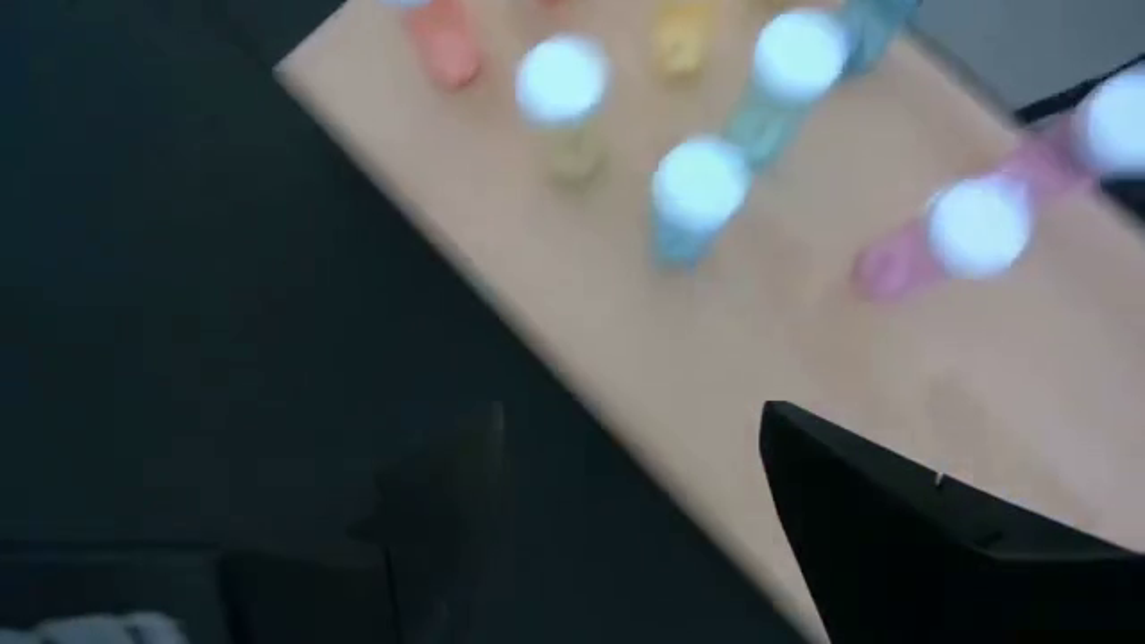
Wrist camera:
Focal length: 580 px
### Can you estimate how wide the white cap at <562, 72> actually is, in centimeters? Round it.
Best guess: 3 cm.

### What's the depth to the white cap at <562, 72>, in centimeters? Round it.
18 cm, roughly.

### What's the 3D distance the white cap at <562, 72> to the white-capped bottle at <800, 45>, in centimeters? Round it.
About 7 cm, straight-line.

